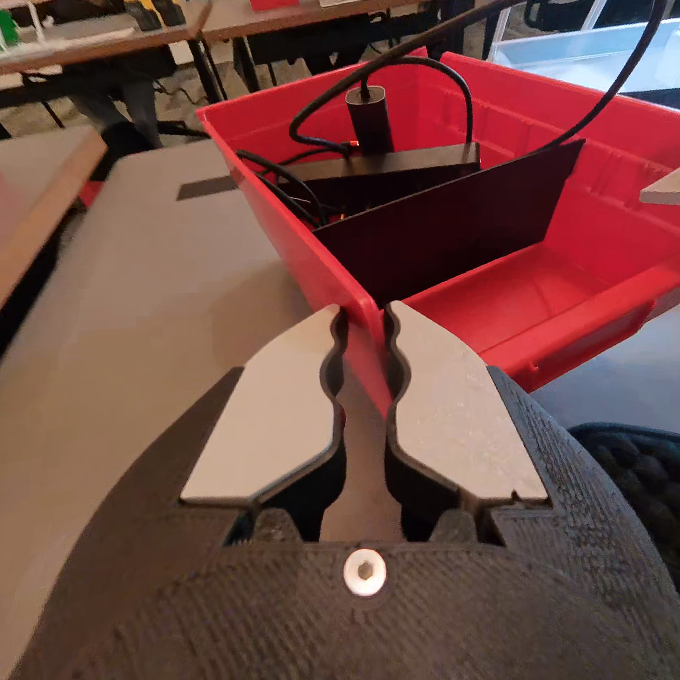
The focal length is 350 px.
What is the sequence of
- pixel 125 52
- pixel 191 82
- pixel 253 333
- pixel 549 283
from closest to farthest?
pixel 549 283 → pixel 253 333 → pixel 125 52 → pixel 191 82

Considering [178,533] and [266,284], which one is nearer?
[178,533]

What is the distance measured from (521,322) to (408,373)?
0.520 ft

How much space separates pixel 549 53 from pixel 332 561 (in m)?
0.615

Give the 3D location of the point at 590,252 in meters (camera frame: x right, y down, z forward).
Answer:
(0.172, -0.060, 0.227)

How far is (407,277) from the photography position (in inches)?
9.00

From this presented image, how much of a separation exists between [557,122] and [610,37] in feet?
1.250

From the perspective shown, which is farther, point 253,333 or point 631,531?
point 253,333

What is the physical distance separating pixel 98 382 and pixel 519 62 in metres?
0.600

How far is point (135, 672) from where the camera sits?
4.4cm

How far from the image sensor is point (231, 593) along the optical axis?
5.0 cm

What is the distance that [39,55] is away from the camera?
134.0cm

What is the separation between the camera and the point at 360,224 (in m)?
0.189

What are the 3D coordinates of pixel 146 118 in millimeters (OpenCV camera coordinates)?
(-1027, -1194, 1960)

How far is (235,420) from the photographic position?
0.081 m

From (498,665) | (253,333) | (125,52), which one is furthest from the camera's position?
(125,52)

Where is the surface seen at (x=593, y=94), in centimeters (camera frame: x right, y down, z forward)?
(15.2, -14.6, 19.5)

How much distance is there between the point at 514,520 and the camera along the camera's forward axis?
59 mm

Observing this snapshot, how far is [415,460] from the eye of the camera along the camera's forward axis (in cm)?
6.9

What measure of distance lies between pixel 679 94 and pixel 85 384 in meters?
0.608

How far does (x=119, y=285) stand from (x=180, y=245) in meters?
0.078

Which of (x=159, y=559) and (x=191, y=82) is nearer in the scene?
(x=159, y=559)

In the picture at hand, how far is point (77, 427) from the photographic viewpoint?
0.286m
